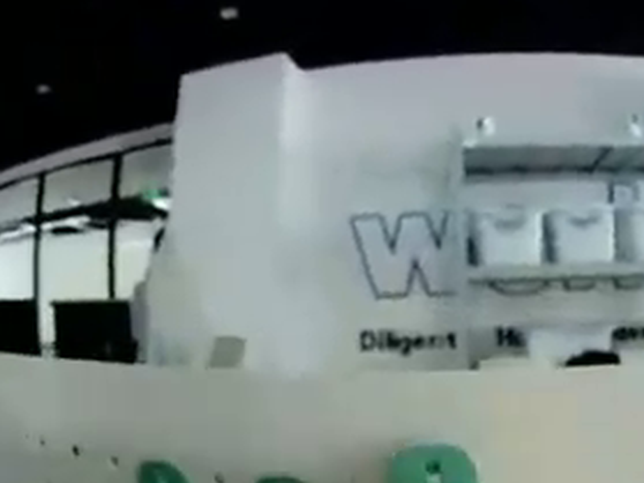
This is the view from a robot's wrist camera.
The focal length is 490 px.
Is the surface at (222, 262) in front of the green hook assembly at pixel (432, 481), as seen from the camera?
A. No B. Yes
A
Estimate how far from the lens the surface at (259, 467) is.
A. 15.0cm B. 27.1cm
A
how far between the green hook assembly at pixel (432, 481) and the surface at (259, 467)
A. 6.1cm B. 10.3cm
A
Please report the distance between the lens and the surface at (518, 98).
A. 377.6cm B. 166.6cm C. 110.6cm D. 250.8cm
D
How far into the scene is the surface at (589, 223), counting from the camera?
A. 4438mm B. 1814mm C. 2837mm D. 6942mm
B
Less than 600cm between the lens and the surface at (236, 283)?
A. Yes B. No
A
